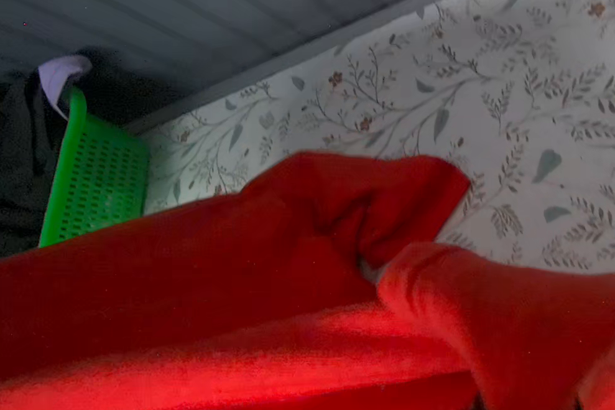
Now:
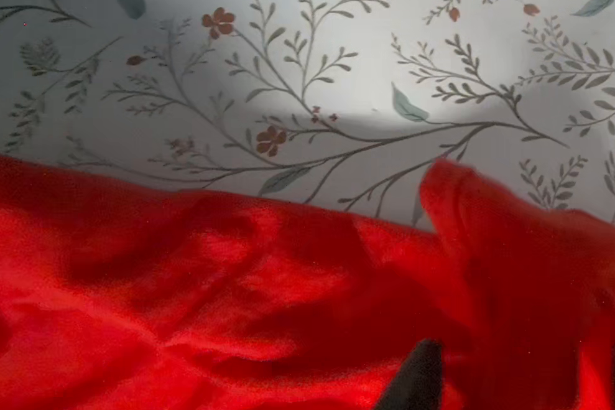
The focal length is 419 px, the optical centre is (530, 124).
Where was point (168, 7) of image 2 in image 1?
[314, 79]
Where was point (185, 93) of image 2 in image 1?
[327, 115]
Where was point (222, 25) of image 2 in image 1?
[337, 79]
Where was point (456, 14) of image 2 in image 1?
[441, 34]
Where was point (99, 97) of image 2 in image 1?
[292, 129]
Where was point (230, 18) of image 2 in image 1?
[340, 75]
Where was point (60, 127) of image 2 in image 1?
[279, 148]
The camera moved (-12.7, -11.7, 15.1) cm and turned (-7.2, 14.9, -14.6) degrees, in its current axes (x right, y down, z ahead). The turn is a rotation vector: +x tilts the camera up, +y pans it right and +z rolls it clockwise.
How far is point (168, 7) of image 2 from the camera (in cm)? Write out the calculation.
Match in image 1: (314, 79)
Lens distortion: small, but non-square pixels can throw off triangulation
Estimated depth ~ 24.3 cm
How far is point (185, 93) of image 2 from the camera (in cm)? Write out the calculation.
Match in image 1: (327, 115)
Lens distortion: small
With the camera's turn undone = (327, 115) rotated by (7.2, -14.9, 14.6) degrees = (183, -22)
Parallax in y = -22 - 93 = -115 px
Pixels from centre = -22 - 124 = -146 px
Depth = (focal length * move down - pixels from centre * move ahead) / parallax = (419 * (-11.7) - (-146) * 15.1) / (-115) = (-4902.3 - (-2204.6)) / (-115) = -2697.7 / (-115) = 23.5 cm
